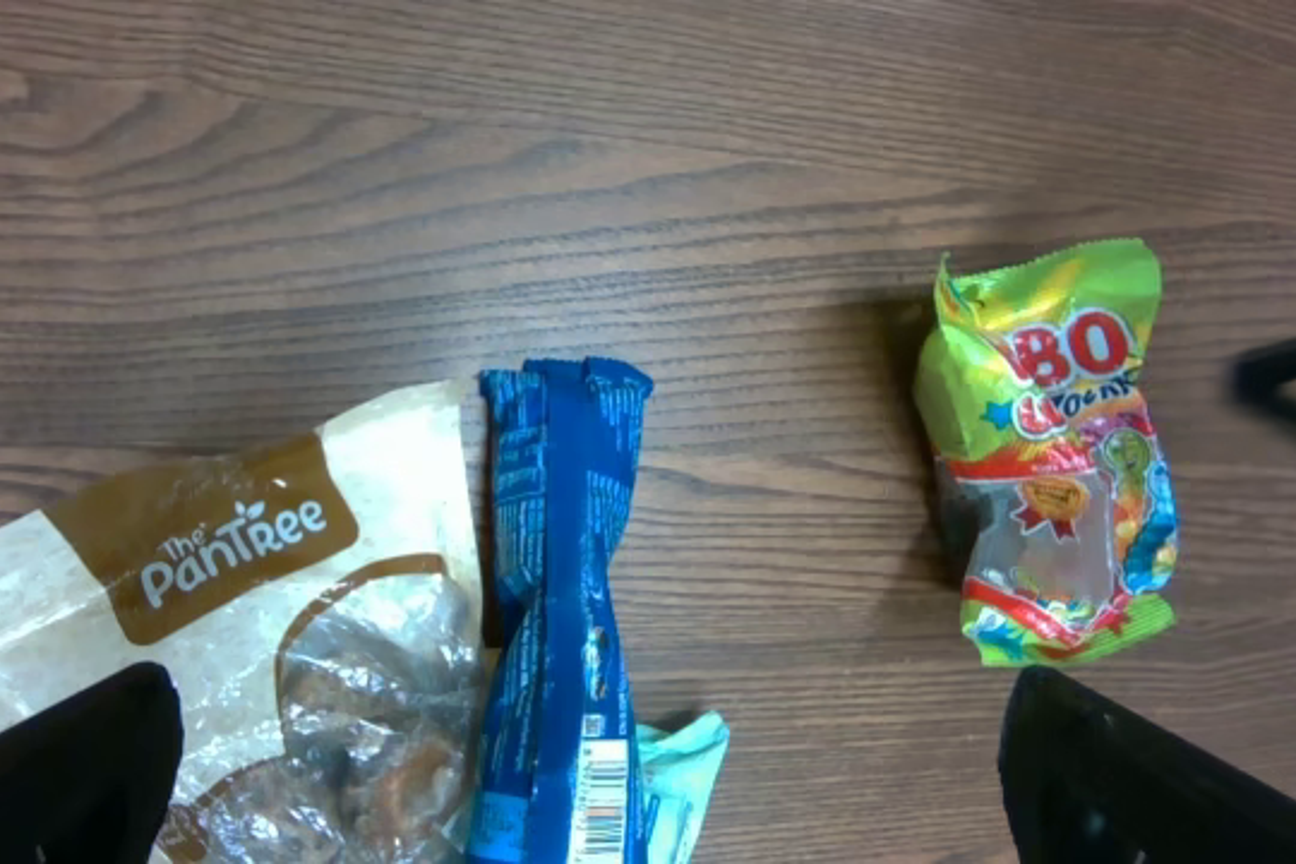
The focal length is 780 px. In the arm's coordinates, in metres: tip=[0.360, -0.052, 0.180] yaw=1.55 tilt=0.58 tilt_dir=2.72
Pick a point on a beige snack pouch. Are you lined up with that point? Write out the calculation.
Beige snack pouch: at (265, 567)
Spot straight below the gripper: (451, 575)
Gap right in the image ≈ -0.055 m
Gap up in the image ≈ 0.004 m
Image right, in the arm's axes = (cos(yaw), sin(yaw)) = (cos(1.55), sin(1.55)) = (0.021, 1.000)
Image up, in the arm's axes = (-sin(yaw), cos(yaw)) = (-1.000, 0.021)
Move = gap right · image right + gap up · image up = -0.055 · (0.021, 1.000) + 0.004 · (-1.000, 0.021) = (-0.005, -0.055) m
Target = tip + move = (0.360, -0.052) + (-0.005, -0.055) = (0.355, -0.107) m
Length of the move = √((-0.005)² + (-0.055)²) = 0.055 m
Lined up (within 0.02 m)? 0.055 ≥ 0.02, so no
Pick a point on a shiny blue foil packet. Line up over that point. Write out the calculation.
Shiny blue foil packet: at (558, 795)
Spot straight below the gripper: (451, 575)
Gap right in the image ≈ 0.028 m
Gap up in the image ≈ -0.059 m
Image right, in the arm's axes = (cos(yaw), sin(yaw)) = (cos(1.55), sin(1.55)) = (0.021, 1.000)
Image up, in the arm's axes = (-sin(yaw), cos(yaw)) = (-1.000, 0.021)
Move = gap right · image right + gap up · image up = 0.028 · (0.021, 1.000) + (-0.059) · (-1.000, 0.021) = (0.060, 0.027) m
Target = tip + move = (0.360, -0.052) + (0.060, 0.027) = (0.420, -0.025) m
Length of the move = √(0.060² + 0.027²) = 0.066 m
Lined up to begin with (within 0.02 m)? 0.066 ≥ 0.02, so no
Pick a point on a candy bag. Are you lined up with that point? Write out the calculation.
Candy bag: at (1059, 514)
Spot straight below the gripper: (451, 575)
Gap right in the image ≈ 0.217 m
Gap up in the image ≈ 0.021 m
Image right, in the arm's axes = (cos(yaw), sin(yaw)) = (cos(1.55), sin(1.55)) = (0.021, 1.000)
Image up, in the arm's axes = (-sin(yaw), cos(yaw)) = (-1.000, 0.021)
Move = gap right · image right + gap up · image up = 0.217 · (0.021, 1.000) + 0.021 · (-1.000, 0.021) = (-0.016, 0.217) m
Target = tip + move = (0.360, -0.052) + (-0.016, 0.217) = (0.344, 0.165) m
Length of the move = √((-0.016)² + 0.217²) = 0.218 m
Lined up (within 0.02 m)? 0.218 ≥ 0.02, so no
